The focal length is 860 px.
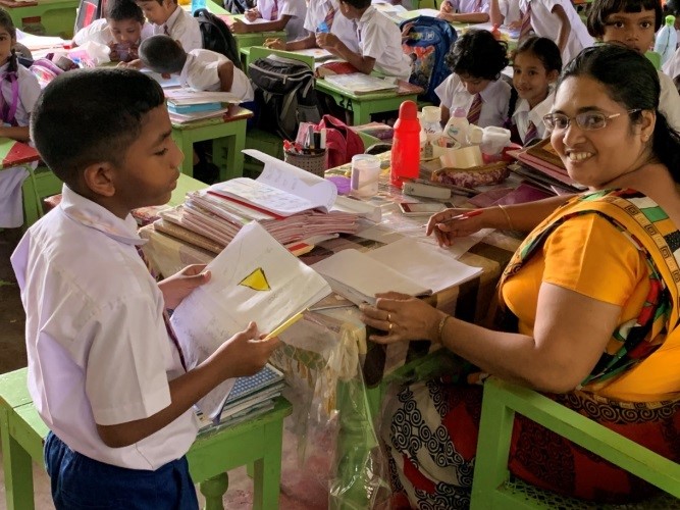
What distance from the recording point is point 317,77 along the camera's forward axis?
13.8 ft

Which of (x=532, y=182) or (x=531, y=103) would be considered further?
(x=531, y=103)

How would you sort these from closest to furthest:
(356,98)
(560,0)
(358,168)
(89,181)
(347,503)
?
(89,181)
(347,503)
(358,168)
(356,98)
(560,0)

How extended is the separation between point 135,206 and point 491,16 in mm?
4848

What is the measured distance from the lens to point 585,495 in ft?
5.40

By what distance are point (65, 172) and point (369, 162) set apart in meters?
1.11

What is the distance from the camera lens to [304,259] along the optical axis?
185 centimetres

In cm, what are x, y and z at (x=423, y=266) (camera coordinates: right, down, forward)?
(18, 3, 186)

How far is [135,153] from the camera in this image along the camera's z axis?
1.25 metres

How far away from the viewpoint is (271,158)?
2084 millimetres

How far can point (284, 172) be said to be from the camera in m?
2.05

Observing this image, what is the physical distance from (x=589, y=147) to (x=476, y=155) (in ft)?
2.72

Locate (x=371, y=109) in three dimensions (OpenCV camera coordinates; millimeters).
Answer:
(149, -683, 4043)

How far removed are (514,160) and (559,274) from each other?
105 cm

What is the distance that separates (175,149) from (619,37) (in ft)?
7.02

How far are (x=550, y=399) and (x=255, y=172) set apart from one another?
2.84 meters

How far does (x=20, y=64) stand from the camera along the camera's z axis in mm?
3629

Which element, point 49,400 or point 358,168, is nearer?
point 49,400

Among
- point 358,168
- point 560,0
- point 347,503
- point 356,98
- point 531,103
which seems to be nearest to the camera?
point 347,503

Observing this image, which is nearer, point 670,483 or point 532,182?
point 670,483

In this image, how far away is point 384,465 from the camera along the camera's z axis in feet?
5.97

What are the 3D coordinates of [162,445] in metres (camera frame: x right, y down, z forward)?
(-0.28, 0.30, 1.34)

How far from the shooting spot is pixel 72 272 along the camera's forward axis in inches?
46.3
